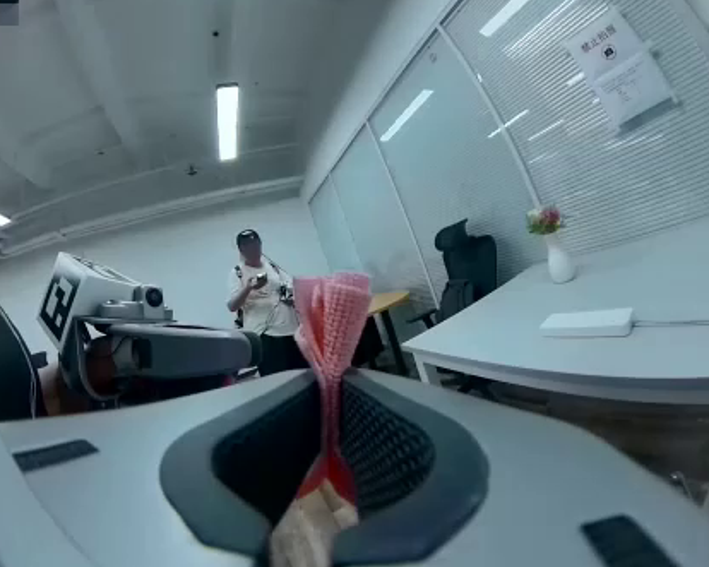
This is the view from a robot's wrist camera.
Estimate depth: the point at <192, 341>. around 0.14 m
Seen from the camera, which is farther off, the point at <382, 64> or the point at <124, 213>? the point at <124, 213>
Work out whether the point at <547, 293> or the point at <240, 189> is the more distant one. the point at <240, 189>
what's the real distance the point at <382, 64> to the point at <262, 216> around 3.24 m
